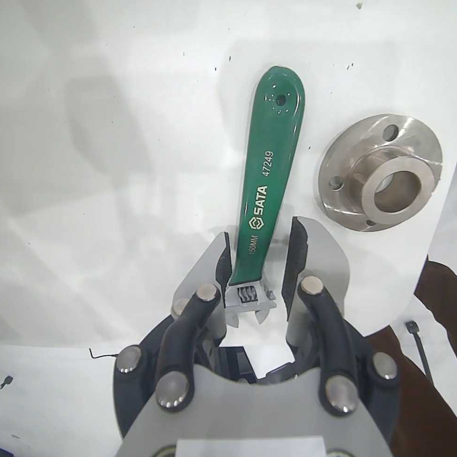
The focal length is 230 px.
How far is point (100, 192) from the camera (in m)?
0.125
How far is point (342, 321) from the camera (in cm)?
7.1
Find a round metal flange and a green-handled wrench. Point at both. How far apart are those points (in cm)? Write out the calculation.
Round metal flange: pixel (379, 173), depth ≈ 9.2 cm
Green-handled wrench: pixel (277, 110), depth ≈ 9.2 cm
Difference across the image ≈ 5.0 cm
Depth difference = 9.2 − 9.2 = 0.0 cm
Total distance = √(difference across the image² + depth difference²) = √(5.0² + 0.0²) = 5.0 cm
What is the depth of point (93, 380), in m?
1.399
